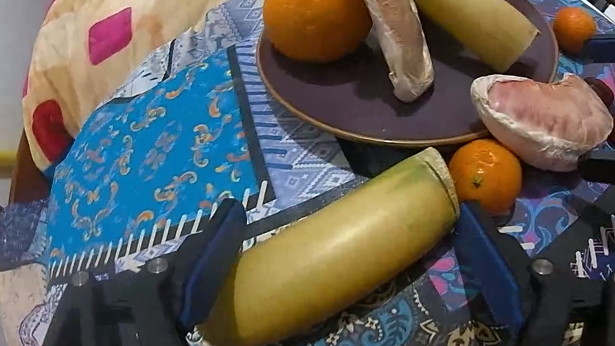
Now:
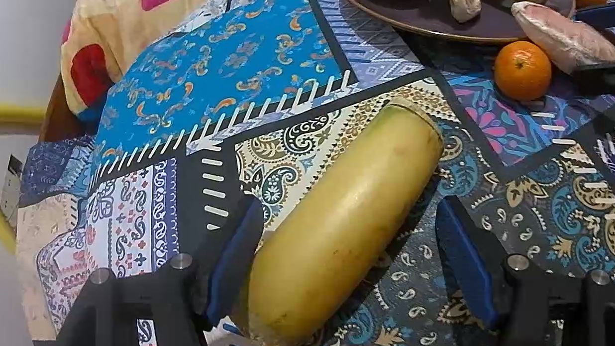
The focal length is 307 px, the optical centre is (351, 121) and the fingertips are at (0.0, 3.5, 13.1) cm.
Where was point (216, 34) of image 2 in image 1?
[138, 120]
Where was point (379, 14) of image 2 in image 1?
[294, 107]
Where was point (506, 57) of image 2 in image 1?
[460, 167]
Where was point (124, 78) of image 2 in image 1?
[64, 162]
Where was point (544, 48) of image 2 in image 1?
[512, 148]
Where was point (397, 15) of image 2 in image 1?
[325, 98]
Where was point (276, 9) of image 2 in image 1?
[196, 86]
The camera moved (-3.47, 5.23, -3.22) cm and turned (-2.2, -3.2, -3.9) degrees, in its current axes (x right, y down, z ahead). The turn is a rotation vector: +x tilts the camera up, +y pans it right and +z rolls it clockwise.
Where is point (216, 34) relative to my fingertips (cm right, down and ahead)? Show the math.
Match in image 1: (138, 120)
Lens distortion: too large to triangulate
Depth: about 22.3 cm
Right of the camera: about -10.9 cm
Down from the camera: about -7.1 cm
From the fingertips = (right, down, depth) - fingertips = (-10.9, -7.1, 22.3) - (0.0, 3.5, 13.1) = (-10.9, -10.6, 9.2) cm
Would closing now pinch that exact spot? no
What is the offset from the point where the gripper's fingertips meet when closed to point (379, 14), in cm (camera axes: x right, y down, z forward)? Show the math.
Match in image 1: (294, 107)
Lens distortion: too large to triangulate
Depth: about 18.4 cm
Right of the camera: about 1.8 cm
Down from the camera: about -6.8 cm
From the fingertips = (right, down, depth) - fingertips = (1.8, -6.8, 18.4) - (0.0, 3.5, 13.1) = (1.8, -10.3, 5.3) cm
Would closing now pinch that exact spot? no
